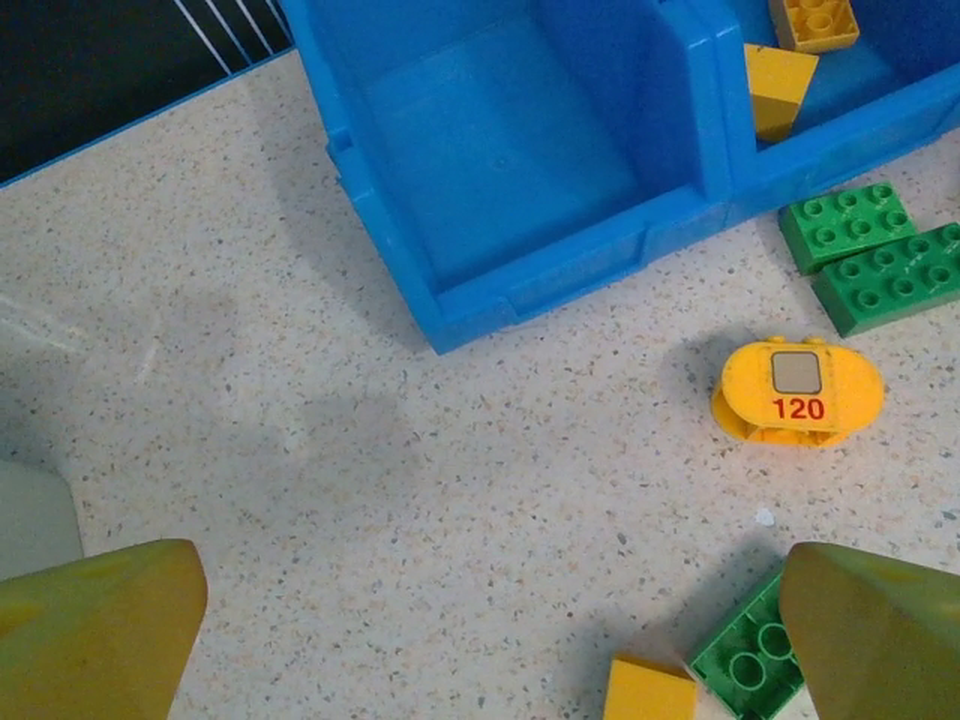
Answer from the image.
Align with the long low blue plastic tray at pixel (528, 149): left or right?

Right

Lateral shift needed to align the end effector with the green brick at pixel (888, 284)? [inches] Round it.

Right: 7 in

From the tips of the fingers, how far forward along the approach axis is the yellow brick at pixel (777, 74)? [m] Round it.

0.27 m

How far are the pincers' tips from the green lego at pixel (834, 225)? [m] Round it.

0.27 m

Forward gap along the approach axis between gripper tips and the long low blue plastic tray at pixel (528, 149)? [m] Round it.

0.31 m

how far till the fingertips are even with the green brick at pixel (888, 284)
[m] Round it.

0.19 m

